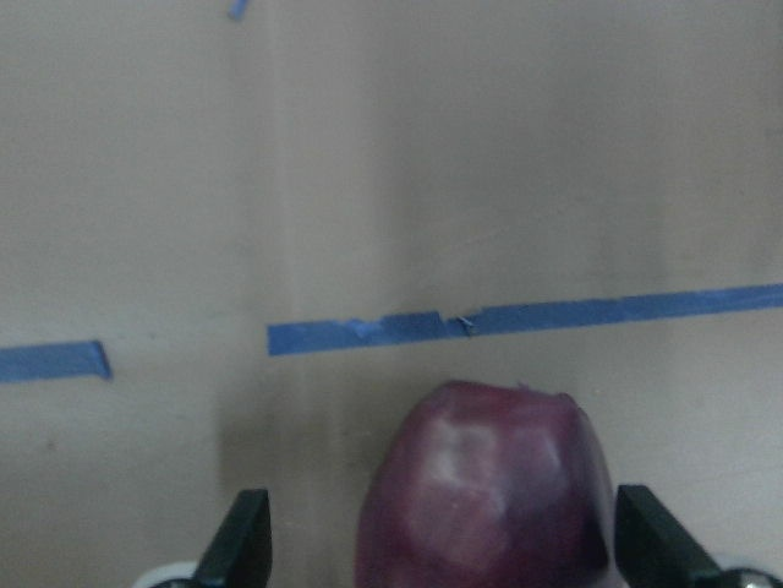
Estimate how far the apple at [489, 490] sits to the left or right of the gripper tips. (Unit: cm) Right by 1.4 cm.
